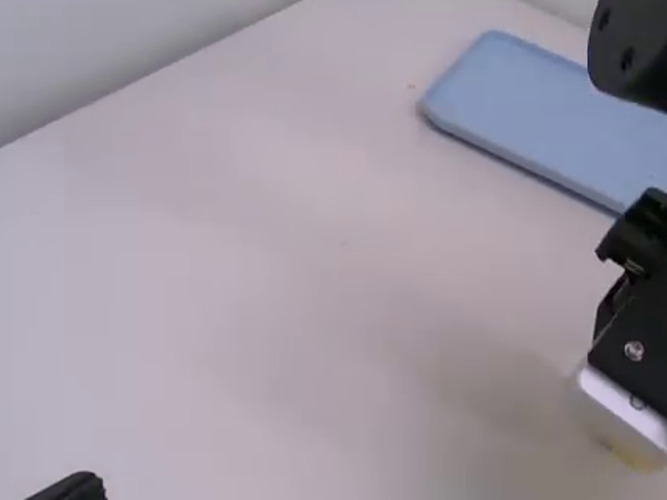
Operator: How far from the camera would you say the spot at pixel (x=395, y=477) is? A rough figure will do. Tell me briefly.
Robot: Approximately 0.28 meters.
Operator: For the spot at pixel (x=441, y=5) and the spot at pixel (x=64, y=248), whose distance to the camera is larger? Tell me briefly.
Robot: The spot at pixel (x=441, y=5) lies farther out.
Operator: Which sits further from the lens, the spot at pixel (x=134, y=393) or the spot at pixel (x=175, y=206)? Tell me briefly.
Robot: It's the spot at pixel (x=175, y=206).
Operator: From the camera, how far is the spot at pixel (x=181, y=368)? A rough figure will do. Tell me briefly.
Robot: Estimated at 0.31 meters.
